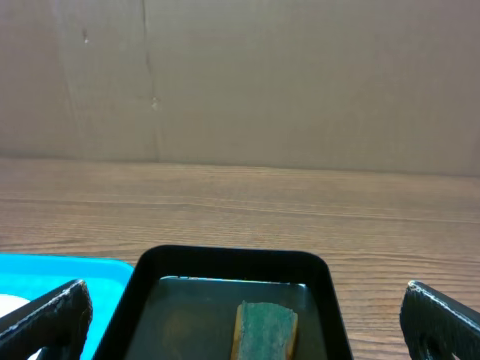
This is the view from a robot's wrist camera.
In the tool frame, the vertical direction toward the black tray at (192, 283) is down.
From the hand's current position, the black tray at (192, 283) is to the left.
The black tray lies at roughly 34.5 cm from the camera.
